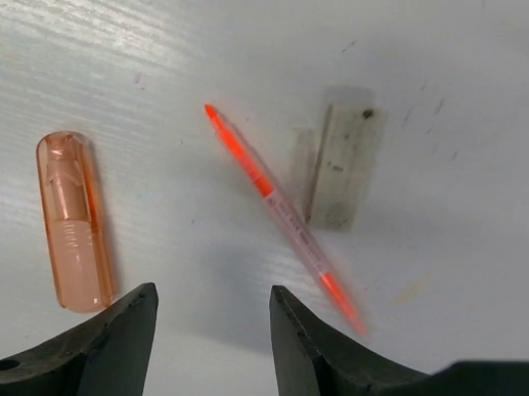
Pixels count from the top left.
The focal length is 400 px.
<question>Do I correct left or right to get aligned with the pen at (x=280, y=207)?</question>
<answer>Right!</answer>
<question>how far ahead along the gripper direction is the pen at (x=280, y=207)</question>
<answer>4.9 cm from the fingertips.</answer>
